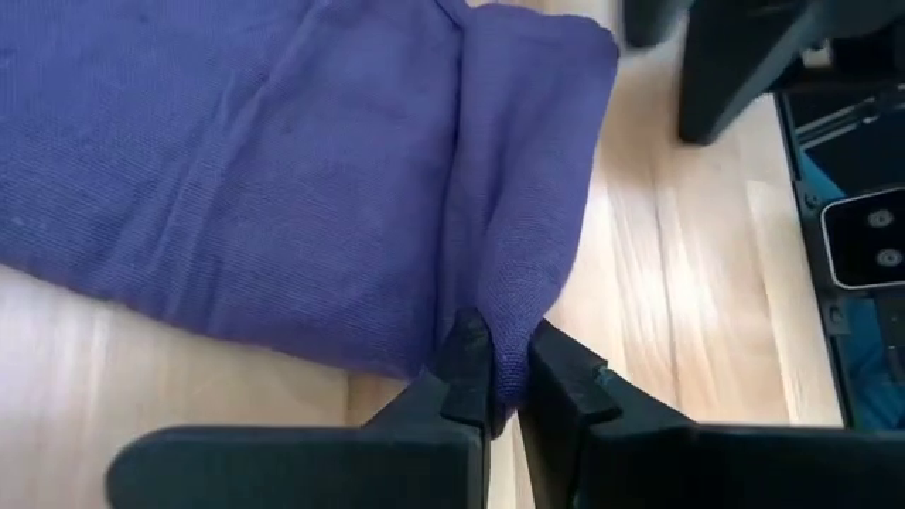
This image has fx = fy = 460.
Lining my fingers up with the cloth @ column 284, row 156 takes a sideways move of 0.054 meters left.
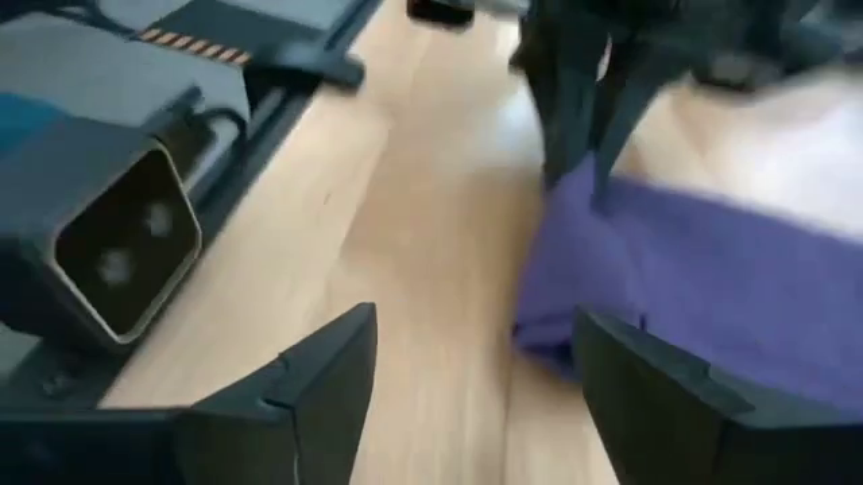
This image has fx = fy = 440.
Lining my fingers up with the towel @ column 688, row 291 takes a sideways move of 0.097 meters right.
